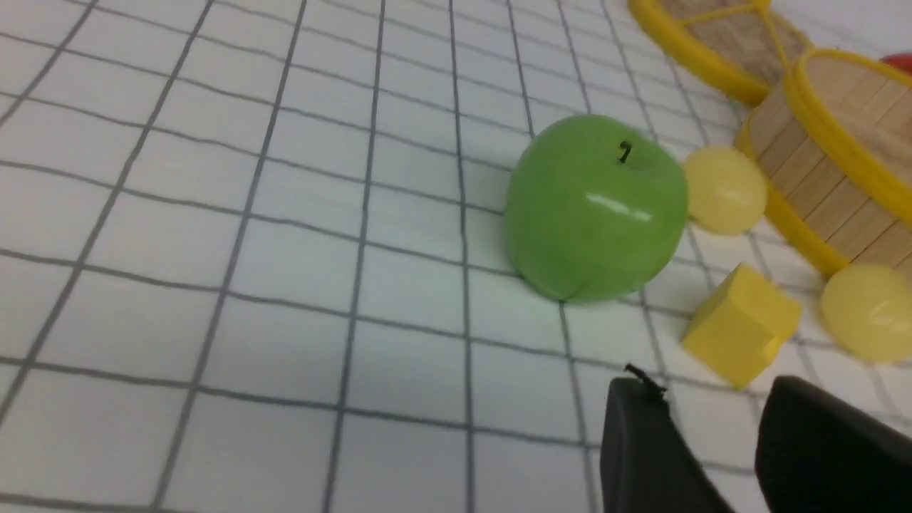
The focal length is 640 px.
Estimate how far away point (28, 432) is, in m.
0.18
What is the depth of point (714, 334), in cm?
29.6
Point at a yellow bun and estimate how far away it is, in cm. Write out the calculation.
Location: (866, 311)
Opposite edges: (865, 264), (865, 360)
Span in pixels = 360 - 264 = 96 px
Actual span ~ 5.2 cm
Distance = focal length * actual span / span in pixels = 640 * 5.2 / 96 = 34.7 cm
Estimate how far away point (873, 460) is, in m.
0.09
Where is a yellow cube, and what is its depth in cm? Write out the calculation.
Location: (741, 323)
Opposite edges: (709, 368), (773, 285)
Span in pixels = sqrt((773 - 709)**2 + (368 - 285)**2) = 105 px
Actual span ~ 4.9 cm
Distance = focal length * actual span / span in pixels = 640 * 4.9 / 105 = 29.9 cm
